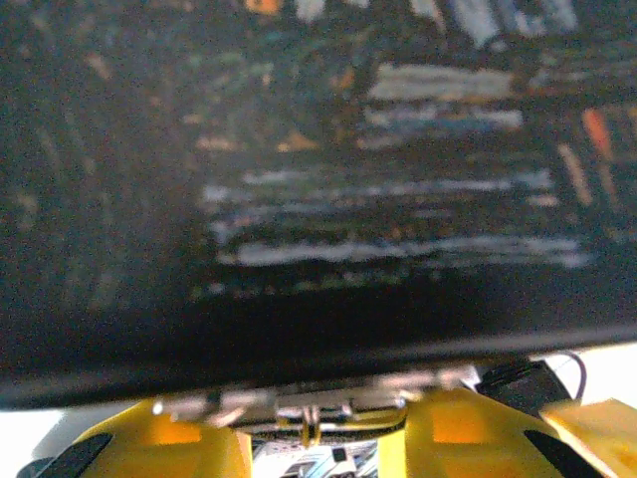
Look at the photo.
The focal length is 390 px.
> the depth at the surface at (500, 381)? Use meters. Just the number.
0.434
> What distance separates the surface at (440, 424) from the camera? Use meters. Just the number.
0.068
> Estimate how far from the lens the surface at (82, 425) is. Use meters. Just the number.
0.498
